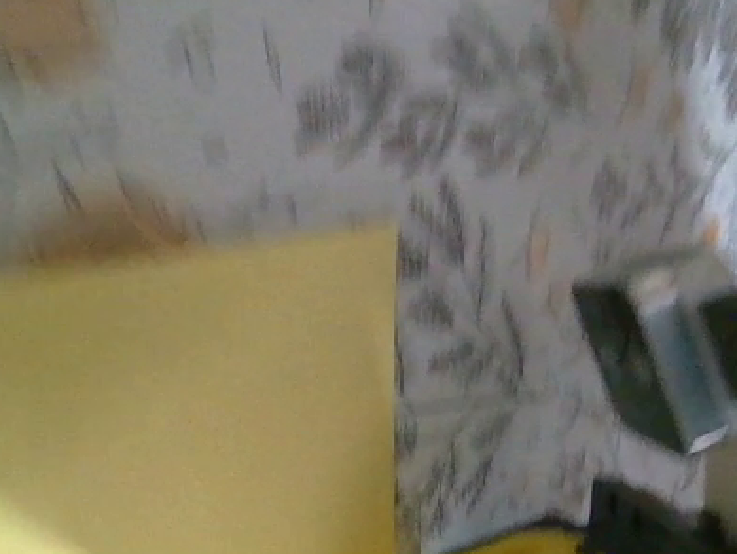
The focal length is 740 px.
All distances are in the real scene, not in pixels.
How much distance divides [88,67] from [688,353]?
4.70 inches

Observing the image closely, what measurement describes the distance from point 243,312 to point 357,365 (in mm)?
33

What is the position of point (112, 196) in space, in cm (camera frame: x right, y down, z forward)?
(-3.8, -1.2, 11.2)

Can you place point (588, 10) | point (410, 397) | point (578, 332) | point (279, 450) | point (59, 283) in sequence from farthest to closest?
point (578, 332) > point (588, 10) > point (410, 397) > point (279, 450) > point (59, 283)

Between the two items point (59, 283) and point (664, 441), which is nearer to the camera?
point (59, 283)

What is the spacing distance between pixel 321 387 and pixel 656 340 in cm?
6.8

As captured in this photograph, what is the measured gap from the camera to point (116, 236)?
0.371ft

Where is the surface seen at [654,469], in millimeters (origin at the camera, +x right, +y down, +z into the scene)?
(116, 78, 287)

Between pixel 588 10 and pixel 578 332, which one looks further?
pixel 578 332

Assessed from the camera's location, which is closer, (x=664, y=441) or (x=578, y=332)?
(x=664, y=441)

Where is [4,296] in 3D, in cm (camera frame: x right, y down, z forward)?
(-5.0, 0.3, 10.3)

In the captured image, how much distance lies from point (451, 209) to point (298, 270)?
4.7 cm

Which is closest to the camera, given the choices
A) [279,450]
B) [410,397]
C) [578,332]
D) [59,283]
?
[59,283]

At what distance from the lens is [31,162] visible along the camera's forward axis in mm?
103

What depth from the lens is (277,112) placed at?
5.20 inches

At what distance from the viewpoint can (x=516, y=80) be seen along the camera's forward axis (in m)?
0.18

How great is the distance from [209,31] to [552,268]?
121 mm

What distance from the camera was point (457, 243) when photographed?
174 millimetres

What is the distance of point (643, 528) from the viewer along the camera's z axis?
172mm

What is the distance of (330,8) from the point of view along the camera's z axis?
0.452 feet

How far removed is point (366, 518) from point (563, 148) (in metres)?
0.11

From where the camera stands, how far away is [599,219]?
222 mm

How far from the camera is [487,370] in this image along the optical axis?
0.624 feet
